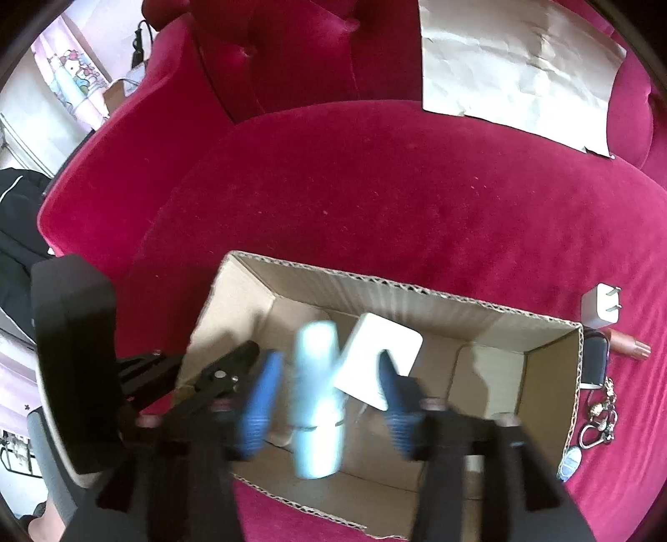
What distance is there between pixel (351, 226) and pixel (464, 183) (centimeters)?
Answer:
11.6 centimetres
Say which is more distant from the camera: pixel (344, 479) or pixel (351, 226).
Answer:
pixel (351, 226)
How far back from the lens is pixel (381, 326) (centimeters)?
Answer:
14.6 centimetres
